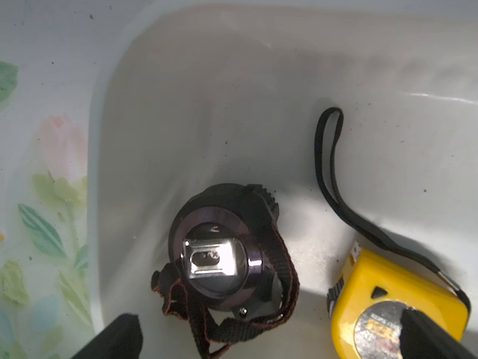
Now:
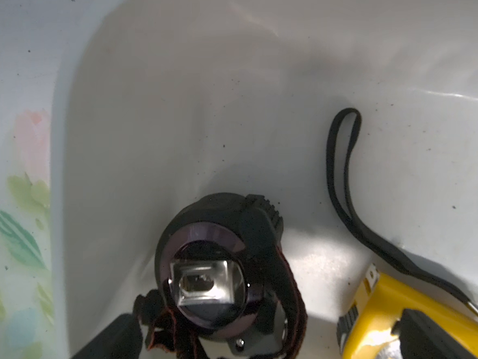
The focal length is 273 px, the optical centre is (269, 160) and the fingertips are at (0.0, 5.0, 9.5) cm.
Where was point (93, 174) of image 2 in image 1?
[120, 165]
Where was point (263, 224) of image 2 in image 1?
[261, 208]
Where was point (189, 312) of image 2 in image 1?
[199, 285]
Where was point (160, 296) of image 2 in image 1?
[175, 268]
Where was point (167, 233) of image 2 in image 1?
[179, 217]
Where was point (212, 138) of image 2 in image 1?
[215, 136]
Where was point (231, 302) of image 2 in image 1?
[235, 274]
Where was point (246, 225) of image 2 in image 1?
[247, 209]
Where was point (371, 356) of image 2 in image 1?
[355, 317]
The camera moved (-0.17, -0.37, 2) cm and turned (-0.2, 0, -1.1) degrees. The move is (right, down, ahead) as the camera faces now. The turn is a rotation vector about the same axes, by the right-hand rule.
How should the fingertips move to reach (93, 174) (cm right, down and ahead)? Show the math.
Match in image 1: (120, 165)
Lens distortion: small
Corrected for the turn = (120, 165) rotated by (0.2, 0, 1.1) degrees = (120, 161)
Disparity in x = 120 - 93 = 27 px
Pixels from centre = 120 - 269 = -149 px
Depth = (focal length * move right - pixels from centre * move ahead) / disparity = (273 * (-0.17) - (-149) * 2) / 27 = (-46.41 - (-298)) / 27 = 251.59 / 27 = 9.3 cm
Right of the camera = (x - centre x) * depth / focal length = (93 - 269) * 9.3 / 273 = -6.0 cm
Down from the camera = (y - centre y) * depth / focal length = (174 - 160) * 9.3 / 273 = 0.5 cm
Offset = (right, down, depth) - fingertips = (-6.0, 0.5, 9.3) - (0.0, 5.0, 9.5) = (-6.0, -4.5, -0.2) cm
Between the fingers? no
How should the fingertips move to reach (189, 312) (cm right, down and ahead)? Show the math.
Match in image 1: (199, 285)
Lens distortion: small
Corrected for the turn = (199, 285) rotated by (0.2, 0, 1.1) degrees = (197, 282)
Disparity in y = 282 - 312 = -30 px
Pixels from centre = 282 - 160 = 122 px
Depth = (focal length * move down - pixels from centre * move ahead) / disparity = (273 * (-0.37) - 122 * 2) / (-30) = (-101.01 - 244) / (-30) = -345.01 / (-30) = 11.5 cm
Right of the camera ≈ -3.3 cm
Down from the camera ≈ 6.0 cm
Offset = (right, down, depth) - fingertips = (-3.3, 6.0, 11.5) - (0.0, 5.0, 9.5) = (-3.3, 1.0, 2.0) cm
Between the fingers? maybe
